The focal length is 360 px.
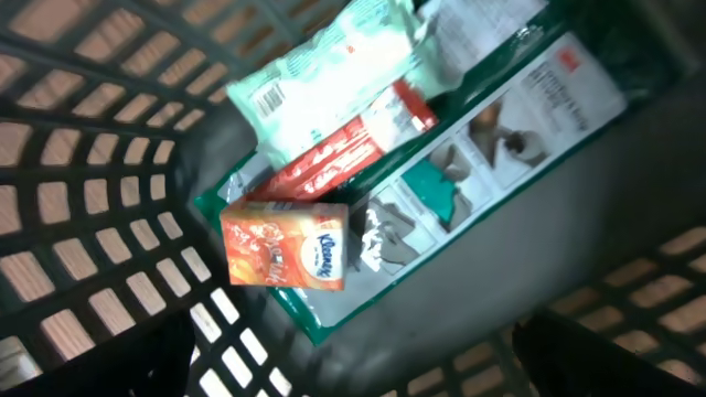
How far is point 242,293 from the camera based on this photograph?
0.266 m

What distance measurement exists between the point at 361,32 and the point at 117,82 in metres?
0.129

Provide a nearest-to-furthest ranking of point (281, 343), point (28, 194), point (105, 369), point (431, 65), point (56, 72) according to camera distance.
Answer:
point (105, 369) → point (56, 72) → point (28, 194) → point (431, 65) → point (281, 343)

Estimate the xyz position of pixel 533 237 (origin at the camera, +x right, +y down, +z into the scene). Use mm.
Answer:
(119, 26, 238)

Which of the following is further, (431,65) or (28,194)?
(431,65)

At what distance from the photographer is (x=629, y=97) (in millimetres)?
219

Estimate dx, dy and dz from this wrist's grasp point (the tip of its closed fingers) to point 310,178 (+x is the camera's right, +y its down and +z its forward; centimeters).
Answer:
(-2.8, -4.7, 13.1)

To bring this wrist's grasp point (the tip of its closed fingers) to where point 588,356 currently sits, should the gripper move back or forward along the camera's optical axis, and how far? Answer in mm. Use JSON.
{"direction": "back", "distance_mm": 26}

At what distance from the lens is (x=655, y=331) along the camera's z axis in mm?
175

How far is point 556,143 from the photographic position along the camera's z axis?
22.5 centimetres

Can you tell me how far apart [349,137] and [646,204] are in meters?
0.195

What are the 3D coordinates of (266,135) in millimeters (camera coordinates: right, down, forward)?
(-59, -42, 235)

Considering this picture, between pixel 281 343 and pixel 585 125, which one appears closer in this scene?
pixel 585 125

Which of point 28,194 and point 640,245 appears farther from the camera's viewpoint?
point 640,245

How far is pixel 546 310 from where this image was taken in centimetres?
23.1

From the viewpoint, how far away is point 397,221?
241 mm

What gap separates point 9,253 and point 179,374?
12.4 centimetres

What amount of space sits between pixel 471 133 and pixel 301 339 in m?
0.191

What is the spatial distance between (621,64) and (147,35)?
0.852 ft

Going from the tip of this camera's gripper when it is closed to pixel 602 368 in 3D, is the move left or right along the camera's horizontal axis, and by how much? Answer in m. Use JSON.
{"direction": "right", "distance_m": 0.046}

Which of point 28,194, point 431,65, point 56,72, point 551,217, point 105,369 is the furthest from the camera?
point 551,217

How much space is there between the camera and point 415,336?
25.7cm

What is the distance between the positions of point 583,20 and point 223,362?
30.3 cm

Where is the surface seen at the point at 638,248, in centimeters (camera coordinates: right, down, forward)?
(17.9, 3.1, 22.5)

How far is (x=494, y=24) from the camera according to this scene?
0.218m

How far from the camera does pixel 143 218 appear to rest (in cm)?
22.8

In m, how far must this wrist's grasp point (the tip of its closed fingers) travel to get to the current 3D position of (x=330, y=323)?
0.177
